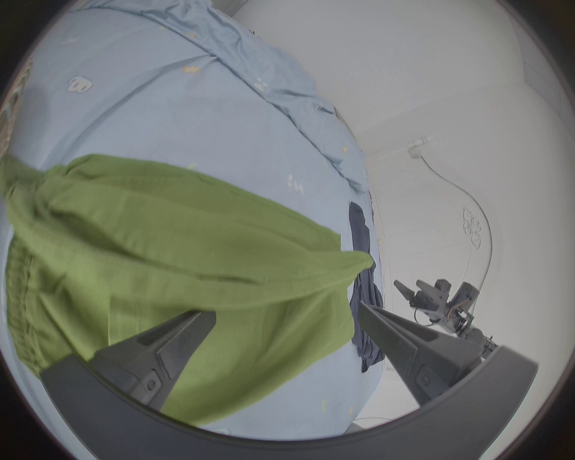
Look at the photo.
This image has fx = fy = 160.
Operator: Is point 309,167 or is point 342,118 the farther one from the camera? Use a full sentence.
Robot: In terms of distance to the camera, between point 309,167 and point 342,118 the larger belongs to point 342,118.
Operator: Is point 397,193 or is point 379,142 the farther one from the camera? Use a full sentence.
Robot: In terms of distance to the camera, between point 397,193 and point 379,142 the larger belongs to point 379,142.
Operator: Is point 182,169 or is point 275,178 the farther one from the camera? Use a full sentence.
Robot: In terms of distance to the camera, between point 182,169 and point 275,178 the larger belongs to point 275,178.
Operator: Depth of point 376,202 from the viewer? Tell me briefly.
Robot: From the lens, point 376,202 is about 943 mm away.
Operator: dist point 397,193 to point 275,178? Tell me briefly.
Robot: The straight-line distance between point 397,193 and point 275,178 is 947 mm.
